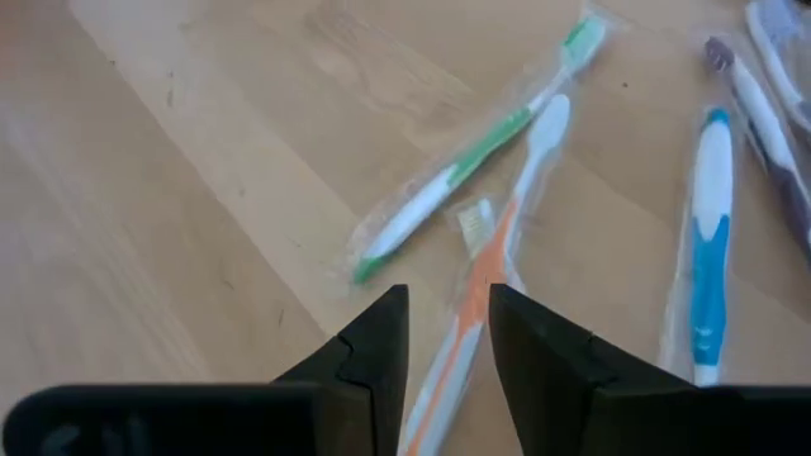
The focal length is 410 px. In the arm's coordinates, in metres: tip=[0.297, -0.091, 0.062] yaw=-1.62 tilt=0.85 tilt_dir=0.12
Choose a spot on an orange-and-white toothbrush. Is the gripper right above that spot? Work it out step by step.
Orange-and-white toothbrush: pixel (480, 271)
Spot straight below the gripper: (461, 345)
Gap right in the image ≈ 0.010 m
Gap up in the image ≈ 0.032 m
Image right, in the arm's axes = (cos(yaw), sin(yaw)) = (cos(-1.62), sin(-1.62)) = (-0.049, -0.999)
Image up, in the arm's axes = (-sin(yaw), cos(yaw)) = (0.999, -0.049)
Move = gap right × image right + gap up × image up = 0.010 × (-0.049, -0.999) + 0.032 × (0.999, -0.049) = (0.031, -0.012) m
Target = tip + move = (0.297, -0.091) + (0.031, -0.012) = (0.328, -0.103) m
Length of the move = √(0.031² + (-0.012)²) = 0.033 m
Lined up (within 0.02 m)? 0.033 ≥ 0.02, so no
